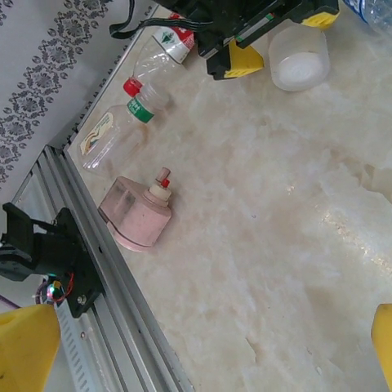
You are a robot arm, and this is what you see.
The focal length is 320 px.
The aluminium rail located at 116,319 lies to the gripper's left.
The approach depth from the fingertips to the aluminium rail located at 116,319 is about 251 mm.
